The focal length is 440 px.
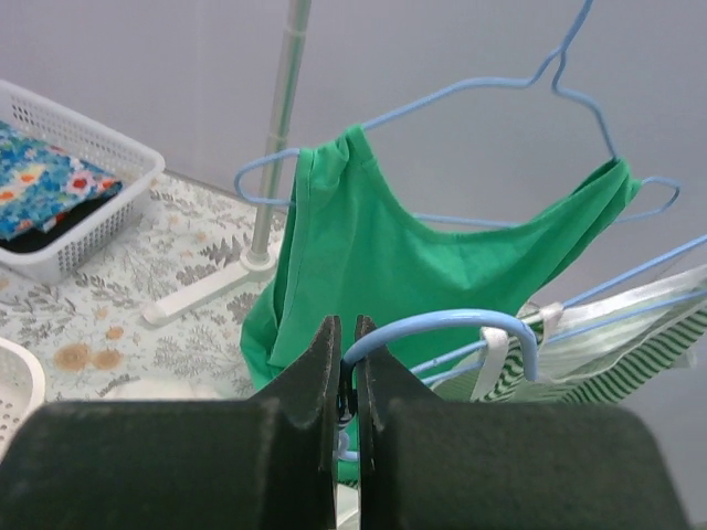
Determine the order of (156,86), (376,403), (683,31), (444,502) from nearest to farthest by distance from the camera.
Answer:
(444,502)
(376,403)
(683,31)
(156,86)

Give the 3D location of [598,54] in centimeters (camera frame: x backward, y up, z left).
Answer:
(-52.1, 26.2, -29.7)

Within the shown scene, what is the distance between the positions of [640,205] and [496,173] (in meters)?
0.217

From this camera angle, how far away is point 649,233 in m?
0.673

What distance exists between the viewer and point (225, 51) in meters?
0.641

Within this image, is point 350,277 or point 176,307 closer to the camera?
point 350,277

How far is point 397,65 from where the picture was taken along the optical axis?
1.955 ft

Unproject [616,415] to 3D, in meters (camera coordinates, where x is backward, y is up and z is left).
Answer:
(-0.033, -0.011, -0.020)

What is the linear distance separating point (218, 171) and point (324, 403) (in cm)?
79.5

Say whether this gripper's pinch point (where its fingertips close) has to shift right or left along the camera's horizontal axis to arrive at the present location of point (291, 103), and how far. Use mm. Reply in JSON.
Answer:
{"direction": "left", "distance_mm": 68}

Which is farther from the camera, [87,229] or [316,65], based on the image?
[316,65]

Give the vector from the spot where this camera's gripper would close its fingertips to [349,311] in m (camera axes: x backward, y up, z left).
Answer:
(-0.266, -0.021, 0.003)

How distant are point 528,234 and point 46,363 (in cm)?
57.5

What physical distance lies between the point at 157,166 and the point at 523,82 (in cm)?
53.0

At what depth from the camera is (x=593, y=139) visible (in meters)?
0.597

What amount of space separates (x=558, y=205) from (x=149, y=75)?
65.9cm

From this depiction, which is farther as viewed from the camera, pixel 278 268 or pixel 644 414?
pixel 644 414

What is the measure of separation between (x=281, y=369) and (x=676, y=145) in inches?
23.19

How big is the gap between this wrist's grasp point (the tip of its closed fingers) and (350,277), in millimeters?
230

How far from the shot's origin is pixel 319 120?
68.4 centimetres

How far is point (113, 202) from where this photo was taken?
1.912 feet

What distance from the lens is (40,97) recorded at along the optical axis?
683 millimetres

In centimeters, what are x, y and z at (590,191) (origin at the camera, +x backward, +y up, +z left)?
(-35.6, 6.5, -19.5)

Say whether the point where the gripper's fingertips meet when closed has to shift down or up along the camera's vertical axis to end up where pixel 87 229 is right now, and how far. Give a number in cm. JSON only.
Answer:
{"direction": "up", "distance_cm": 7.1}

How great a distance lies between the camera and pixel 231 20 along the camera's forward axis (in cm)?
60.8

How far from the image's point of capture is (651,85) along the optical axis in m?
0.527

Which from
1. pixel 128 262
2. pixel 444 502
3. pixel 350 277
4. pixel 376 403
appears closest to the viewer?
pixel 444 502
